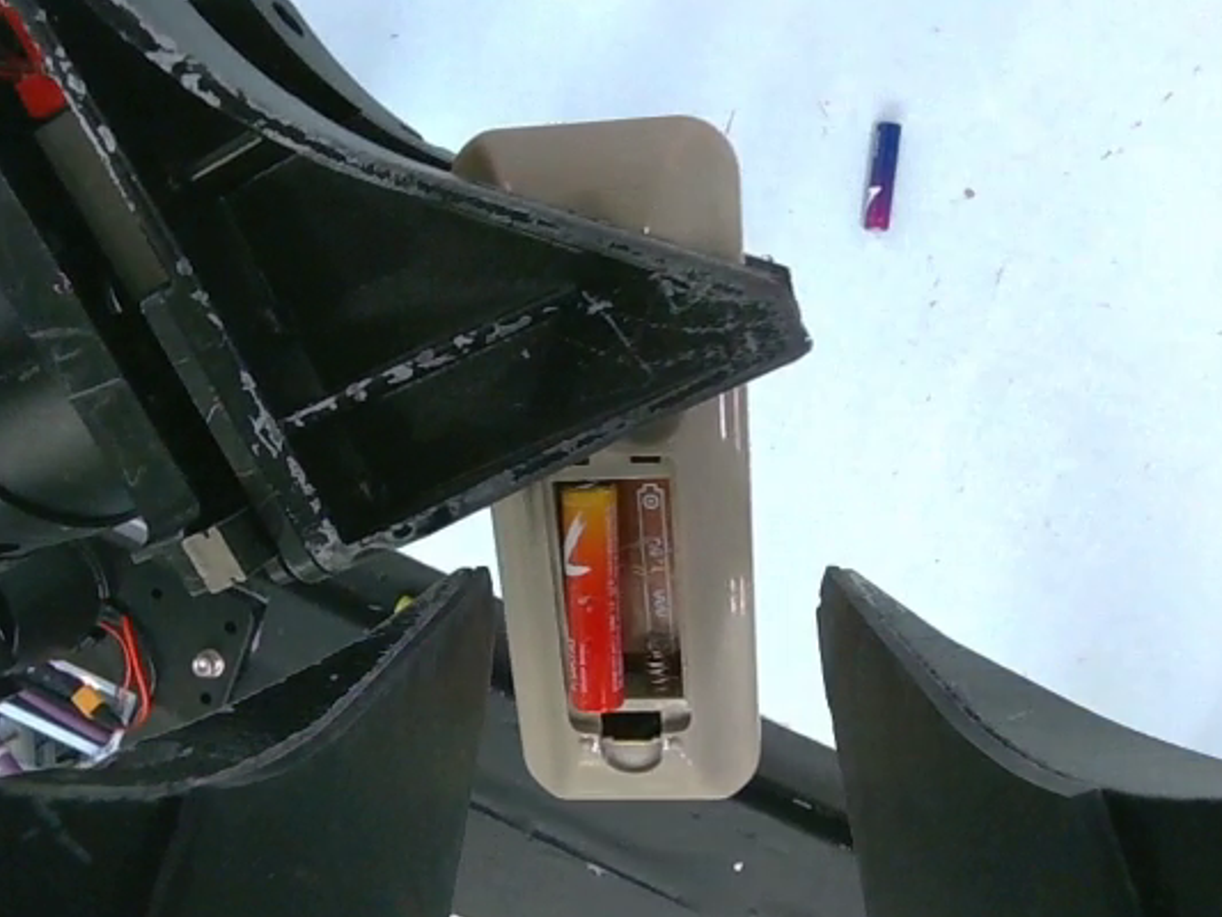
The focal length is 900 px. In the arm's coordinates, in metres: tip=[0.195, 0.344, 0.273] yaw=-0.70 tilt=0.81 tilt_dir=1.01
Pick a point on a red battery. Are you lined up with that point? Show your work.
Red battery: at (588, 505)
Going straight down, the gripper lands at: (668, 572)
Gap right in the picture ≈ -0.013 m
Gap up in the picture ≈ 0.012 m
Picture right, in the arm's axes = (cos(yaw), sin(yaw)) = (cos(-0.70), sin(-0.70)) = (0.765, -0.644)
Picture up, in the arm's axes = (-sin(yaw), cos(yaw)) = (0.644, 0.765)
Move = gap right × picture right + gap up × picture up = -0.013 × (0.765, -0.644) + 0.012 × (0.644, 0.765) = (-0.002, 0.018) m
Target = tip + move = (0.195, 0.344) + (-0.002, 0.018) = (0.193, 0.362) m
Length of the move = √((-0.002)² + 0.018²) = 0.018 m
Lined up (within 0.02 m)? 0.018 < 0.02, so yes
